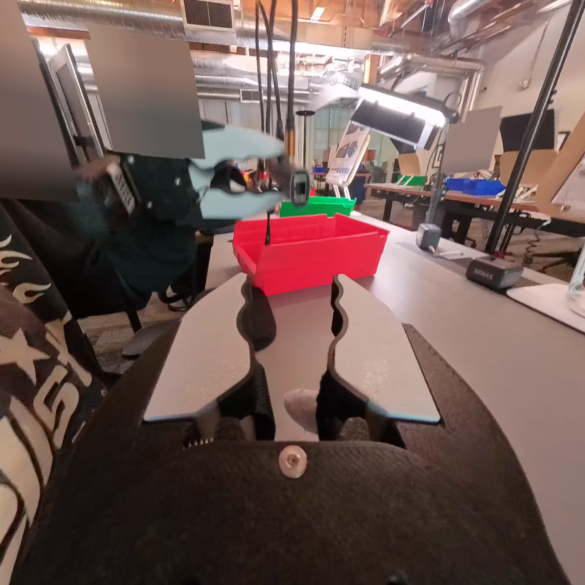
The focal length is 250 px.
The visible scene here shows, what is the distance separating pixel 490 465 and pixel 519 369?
14.00 inches

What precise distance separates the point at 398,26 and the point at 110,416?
619.3 centimetres

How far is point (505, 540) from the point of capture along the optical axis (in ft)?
0.14

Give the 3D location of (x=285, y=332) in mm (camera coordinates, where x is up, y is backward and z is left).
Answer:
(-60, -372, 10)

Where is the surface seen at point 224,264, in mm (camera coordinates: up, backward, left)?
(73, -626, 174)

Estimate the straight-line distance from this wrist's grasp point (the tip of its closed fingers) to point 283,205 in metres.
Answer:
0.92

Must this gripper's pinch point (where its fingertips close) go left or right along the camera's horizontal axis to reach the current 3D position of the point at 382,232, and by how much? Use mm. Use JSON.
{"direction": "right", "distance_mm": 190}

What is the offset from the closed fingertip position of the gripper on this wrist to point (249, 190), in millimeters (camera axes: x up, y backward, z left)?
(89, -89, 41)

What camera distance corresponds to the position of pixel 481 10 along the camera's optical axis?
346.8 cm

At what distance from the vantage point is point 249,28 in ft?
11.61

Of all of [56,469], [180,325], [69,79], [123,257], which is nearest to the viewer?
[180,325]

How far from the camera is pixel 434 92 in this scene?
4850 mm

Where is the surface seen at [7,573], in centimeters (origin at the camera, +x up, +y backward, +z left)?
(-16.0, -14.0, 16.2)

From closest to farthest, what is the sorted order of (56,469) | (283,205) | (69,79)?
(56,469) → (69,79) → (283,205)

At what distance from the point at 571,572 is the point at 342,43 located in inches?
221.72

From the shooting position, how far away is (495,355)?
32.9 cm

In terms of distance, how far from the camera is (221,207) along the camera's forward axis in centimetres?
24.3

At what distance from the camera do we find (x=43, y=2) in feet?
9.70

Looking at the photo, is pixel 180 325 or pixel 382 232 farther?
pixel 382 232

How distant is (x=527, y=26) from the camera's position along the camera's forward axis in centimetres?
380.3

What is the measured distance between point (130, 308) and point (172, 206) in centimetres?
29.8

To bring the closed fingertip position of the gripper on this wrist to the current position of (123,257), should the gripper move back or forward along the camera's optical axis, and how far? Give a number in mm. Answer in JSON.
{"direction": "forward", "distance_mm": 215}

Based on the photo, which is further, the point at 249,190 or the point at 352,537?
the point at 249,190

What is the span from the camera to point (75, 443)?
0.21 meters

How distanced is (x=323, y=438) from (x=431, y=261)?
0.58m

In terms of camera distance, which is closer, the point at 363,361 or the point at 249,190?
the point at 363,361

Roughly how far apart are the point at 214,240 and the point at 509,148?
2.05m
